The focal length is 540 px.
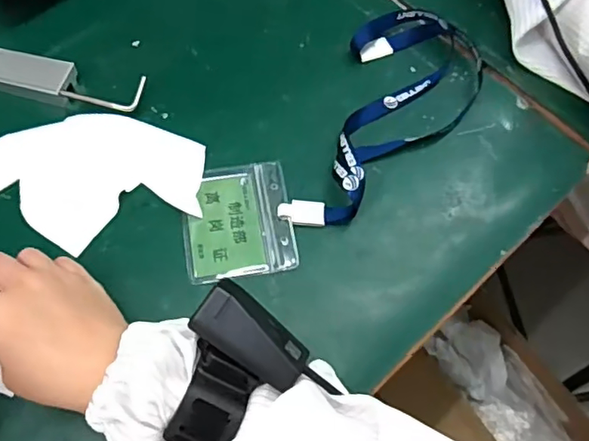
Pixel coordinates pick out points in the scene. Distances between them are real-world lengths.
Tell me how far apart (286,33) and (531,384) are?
68.3 centimetres

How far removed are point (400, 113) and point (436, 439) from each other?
0.958 ft

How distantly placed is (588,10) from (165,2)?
0.40m

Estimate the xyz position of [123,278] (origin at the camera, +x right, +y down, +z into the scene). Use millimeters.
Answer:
(-131, 44, 412)

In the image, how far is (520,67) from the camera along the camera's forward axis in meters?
0.52

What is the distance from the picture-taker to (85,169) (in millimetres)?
444

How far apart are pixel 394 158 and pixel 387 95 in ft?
0.21

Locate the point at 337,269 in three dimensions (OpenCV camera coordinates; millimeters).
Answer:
(35, 40, 432)

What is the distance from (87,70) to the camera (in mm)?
498

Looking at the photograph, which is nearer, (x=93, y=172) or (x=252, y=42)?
(x=93, y=172)

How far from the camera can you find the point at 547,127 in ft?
1.62

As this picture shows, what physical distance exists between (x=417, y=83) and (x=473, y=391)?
622 millimetres

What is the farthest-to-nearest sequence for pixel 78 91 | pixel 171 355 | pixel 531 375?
pixel 531 375 → pixel 78 91 → pixel 171 355

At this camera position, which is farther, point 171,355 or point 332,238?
point 332,238

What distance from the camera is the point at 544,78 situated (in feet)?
1.69

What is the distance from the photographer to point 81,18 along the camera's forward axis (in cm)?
53.6

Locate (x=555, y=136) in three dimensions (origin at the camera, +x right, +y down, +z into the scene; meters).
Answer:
(0.237, -0.076, 0.490)

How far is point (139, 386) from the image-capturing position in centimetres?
29.0

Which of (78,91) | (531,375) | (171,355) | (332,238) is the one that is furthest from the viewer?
(531,375)

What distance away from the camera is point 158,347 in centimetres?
30.8

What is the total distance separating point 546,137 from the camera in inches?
19.23

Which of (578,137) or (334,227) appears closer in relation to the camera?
(334,227)

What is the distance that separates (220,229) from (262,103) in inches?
5.21
